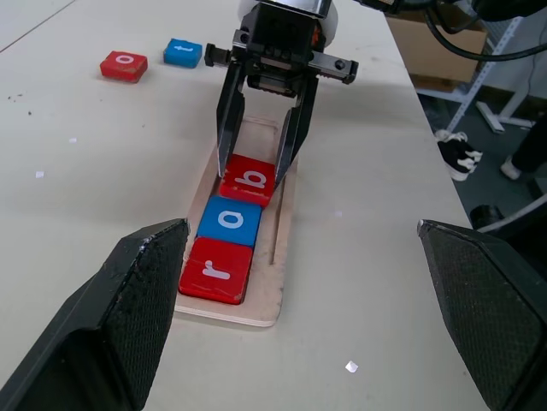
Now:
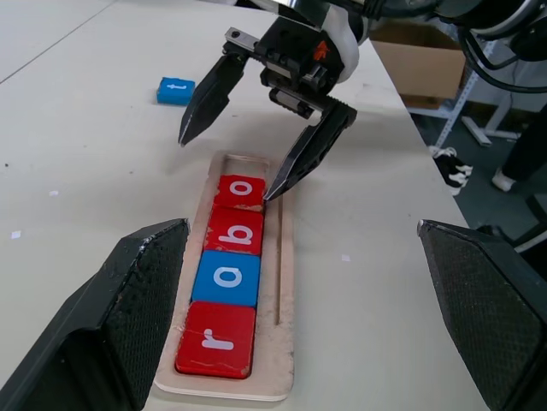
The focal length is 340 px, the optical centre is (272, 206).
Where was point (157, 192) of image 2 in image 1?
[168, 144]
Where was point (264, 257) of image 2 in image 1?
[265, 208]
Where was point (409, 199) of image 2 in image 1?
[405, 167]
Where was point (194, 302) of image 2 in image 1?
[199, 237]
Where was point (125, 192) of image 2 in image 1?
[138, 142]
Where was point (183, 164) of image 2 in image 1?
[193, 121]
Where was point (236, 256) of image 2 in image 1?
[240, 203]
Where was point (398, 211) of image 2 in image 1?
[393, 177]
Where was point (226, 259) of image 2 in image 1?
[231, 204]
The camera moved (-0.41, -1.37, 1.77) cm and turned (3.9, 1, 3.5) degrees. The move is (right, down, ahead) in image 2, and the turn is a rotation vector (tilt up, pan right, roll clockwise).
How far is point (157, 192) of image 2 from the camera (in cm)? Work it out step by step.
In image 1: (168, 144)
Lens distortion: small
Without the rotation = (168, 144) rotated by (-3.9, -1, -3.5) degrees = (160, 174)
Parallax in y = 174 - 192 = -18 px
Pixels from centre = 174 - 206 = -32 px
Depth = (focal length · move down - pixels from centre · move ahead) / parallax = (340 · (-1.37) - (-32) · 1.77) / (-18) = (-465.8 - (-56.64)) / (-18) = -409.16 / (-18) = 22.7 cm
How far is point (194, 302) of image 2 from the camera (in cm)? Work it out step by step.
In image 1: (199, 237)
Lens distortion: small
Without the rotation = (199, 237) rotated by (-3.9, -1, -3.5) degrees = (195, 265)
Parallax in y = 265 - 302 = -37 px
Pixels from centre = 265 - 206 = 59 px
Depth = (focal length · move down - pixels from centre · move ahead) / parallax = (340 · (-1.37) - 59 · 1.77) / (-37) = (-465.8 - 104.43) / (-37) = -570.23 / (-37) = 15.4 cm
